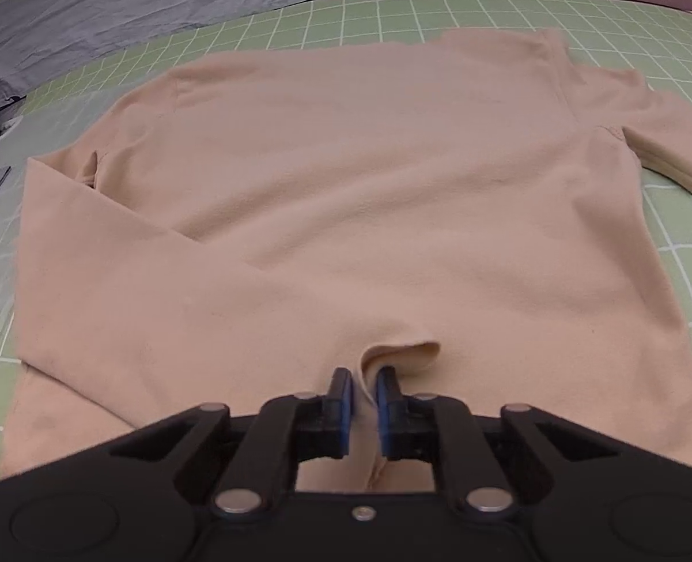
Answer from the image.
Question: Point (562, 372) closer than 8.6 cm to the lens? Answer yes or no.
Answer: No

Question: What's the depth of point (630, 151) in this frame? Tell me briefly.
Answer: Point (630, 151) sits about 19.3 cm away.

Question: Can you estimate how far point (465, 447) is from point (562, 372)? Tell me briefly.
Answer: Estimated: 11.0 cm.

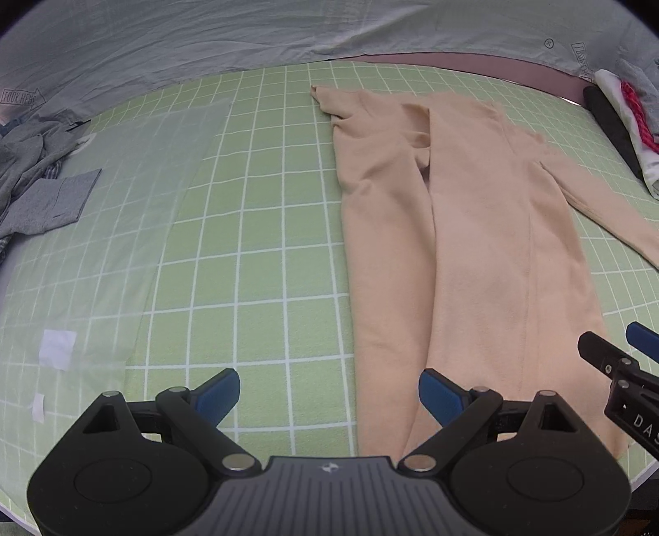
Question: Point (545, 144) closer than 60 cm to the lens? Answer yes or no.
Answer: Yes

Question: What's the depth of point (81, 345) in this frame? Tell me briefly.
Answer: Point (81, 345) sits about 21.3 cm away.

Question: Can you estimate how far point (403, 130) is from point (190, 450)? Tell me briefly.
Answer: Estimated: 34.1 cm.

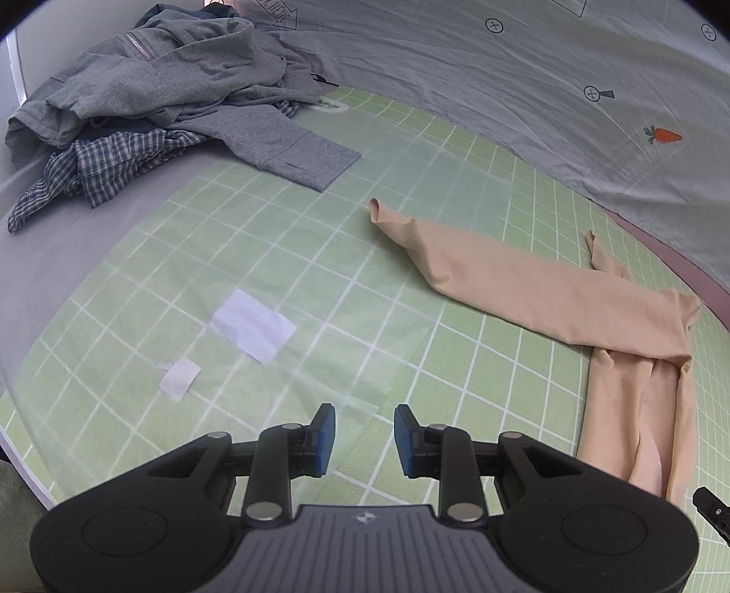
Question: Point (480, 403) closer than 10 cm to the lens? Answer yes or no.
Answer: No

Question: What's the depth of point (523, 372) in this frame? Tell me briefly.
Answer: Point (523, 372) sits about 26.4 cm away.

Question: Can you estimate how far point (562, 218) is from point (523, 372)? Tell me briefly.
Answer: Estimated: 29.2 cm.

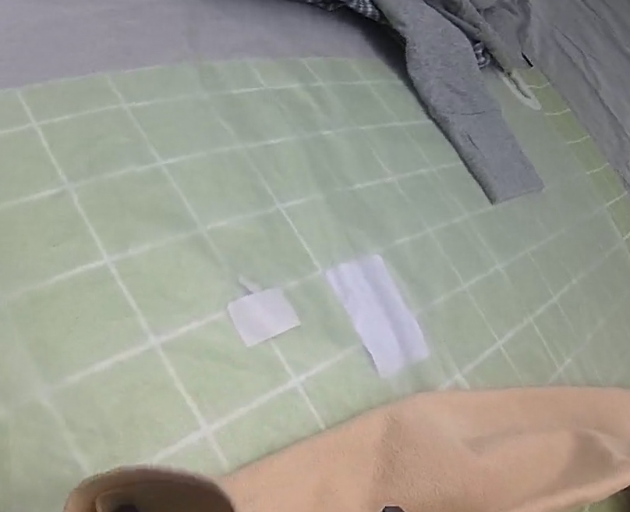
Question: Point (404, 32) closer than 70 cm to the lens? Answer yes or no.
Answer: Yes

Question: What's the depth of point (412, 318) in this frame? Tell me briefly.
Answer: Point (412, 318) sits about 29.0 cm away.

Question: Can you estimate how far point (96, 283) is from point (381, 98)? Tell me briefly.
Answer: Estimated: 25.3 cm.

